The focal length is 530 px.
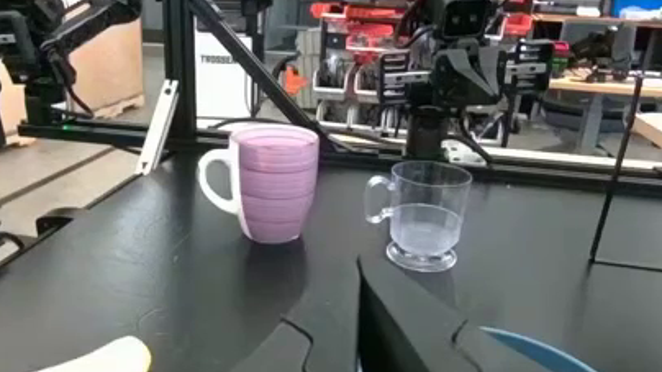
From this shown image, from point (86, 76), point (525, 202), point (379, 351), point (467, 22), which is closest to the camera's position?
point (379, 351)

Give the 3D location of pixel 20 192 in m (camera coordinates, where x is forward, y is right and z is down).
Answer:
(2.691, -1.634, 0.035)

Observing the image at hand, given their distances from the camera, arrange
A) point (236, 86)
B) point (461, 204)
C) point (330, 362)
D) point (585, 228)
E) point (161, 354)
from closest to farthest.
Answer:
point (330, 362), point (161, 354), point (461, 204), point (585, 228), point (236, 86)

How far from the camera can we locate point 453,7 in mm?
546

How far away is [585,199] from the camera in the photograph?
2.297ft

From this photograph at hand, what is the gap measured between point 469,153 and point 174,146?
0.439 metres

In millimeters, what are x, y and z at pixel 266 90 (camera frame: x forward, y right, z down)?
(756, -94, -136)

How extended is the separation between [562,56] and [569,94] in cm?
18.7

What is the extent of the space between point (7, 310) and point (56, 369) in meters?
0.106

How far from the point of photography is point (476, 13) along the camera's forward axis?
0.551 meters

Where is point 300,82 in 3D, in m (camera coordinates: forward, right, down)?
(2.883, -0.169, -0.561)

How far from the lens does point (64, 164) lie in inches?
124.74

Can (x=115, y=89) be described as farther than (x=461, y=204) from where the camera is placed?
Yes

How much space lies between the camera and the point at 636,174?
2.505 ft

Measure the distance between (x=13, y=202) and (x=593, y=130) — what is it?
2.866 metres

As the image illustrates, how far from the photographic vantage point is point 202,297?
1.391ft

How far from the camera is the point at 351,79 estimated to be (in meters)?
2.434

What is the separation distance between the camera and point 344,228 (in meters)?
0.570

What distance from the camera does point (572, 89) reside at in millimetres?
2232

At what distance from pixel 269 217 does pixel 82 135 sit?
47.1cm

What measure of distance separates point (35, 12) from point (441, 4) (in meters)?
0.572

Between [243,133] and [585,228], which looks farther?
[585,228]

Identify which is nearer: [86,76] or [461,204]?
[461,204]
